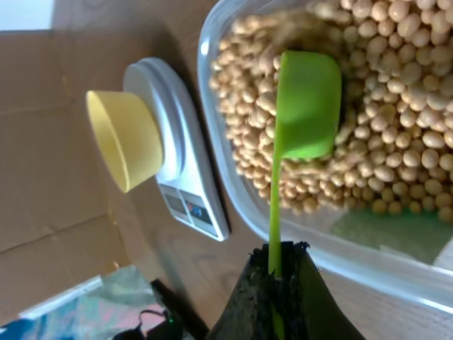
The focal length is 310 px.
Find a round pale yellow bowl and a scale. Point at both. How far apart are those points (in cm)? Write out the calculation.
Round pale yellow bowl: at (123, 122), depth ≈ 30.3 cm
Scale: at (152, 80), depth ≈ 31.5 cm
Gap across the image ≈ 5.1 cm
Depth gap = 31.5 - 30.3 = 1.2 cm
Total distance = √(gap across the image² + depth gap²) = √(5.1² + 1.2²) = 5.2 cm
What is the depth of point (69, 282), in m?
1.00
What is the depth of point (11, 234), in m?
0.90
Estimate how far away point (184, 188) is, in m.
0.38
